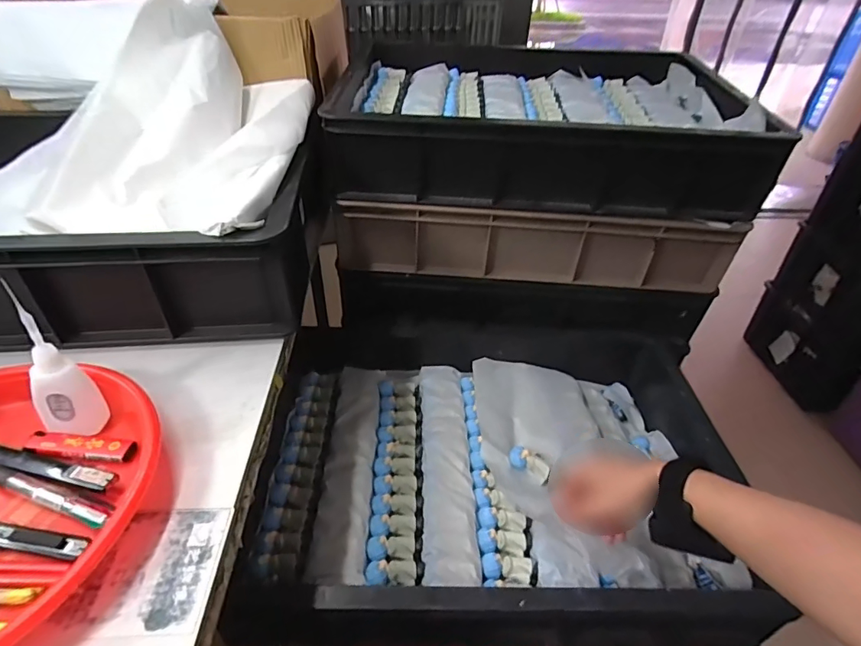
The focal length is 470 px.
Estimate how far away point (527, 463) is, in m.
0.595
